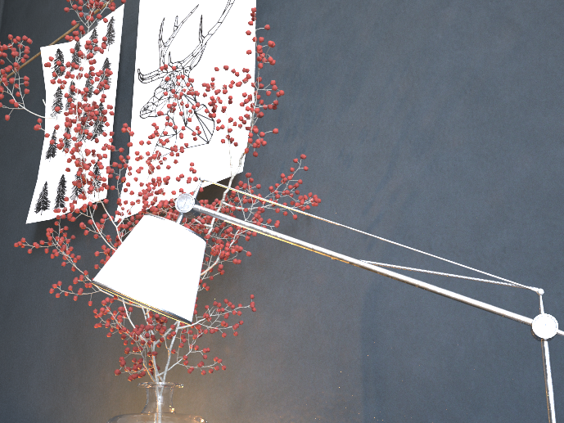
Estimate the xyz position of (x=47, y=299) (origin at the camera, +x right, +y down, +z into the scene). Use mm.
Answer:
(-691, 260, 2134)

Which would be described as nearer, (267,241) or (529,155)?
(529,155)

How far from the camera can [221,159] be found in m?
1.47

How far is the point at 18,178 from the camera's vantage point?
2491 millimetres

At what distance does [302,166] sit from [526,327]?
59cm

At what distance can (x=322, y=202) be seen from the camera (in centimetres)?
139

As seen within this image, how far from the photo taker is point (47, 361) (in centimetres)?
205

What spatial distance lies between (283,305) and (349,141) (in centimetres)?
34

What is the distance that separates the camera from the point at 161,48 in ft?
5.86

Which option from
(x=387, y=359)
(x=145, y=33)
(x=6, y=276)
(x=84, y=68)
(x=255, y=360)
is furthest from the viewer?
(x=6, y=276)

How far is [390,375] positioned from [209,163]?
0.58m

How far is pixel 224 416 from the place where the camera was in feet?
4.77

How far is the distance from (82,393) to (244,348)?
0.64 m

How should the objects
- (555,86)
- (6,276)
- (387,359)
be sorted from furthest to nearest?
(6,276) → (387,359) → (555,86)

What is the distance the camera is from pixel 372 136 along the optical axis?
1339mm

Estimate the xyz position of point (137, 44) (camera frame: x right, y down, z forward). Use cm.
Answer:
(-37, -43, 188)

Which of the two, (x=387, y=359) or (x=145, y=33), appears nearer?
(x=387, y=359)

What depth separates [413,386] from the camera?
1.14m

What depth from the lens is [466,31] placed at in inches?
48.7

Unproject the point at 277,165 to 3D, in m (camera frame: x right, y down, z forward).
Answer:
(-0.01, -0.09, 1.52)

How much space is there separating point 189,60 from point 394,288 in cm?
78

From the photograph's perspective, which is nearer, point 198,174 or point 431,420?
point 431,420

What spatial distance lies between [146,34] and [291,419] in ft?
3.45
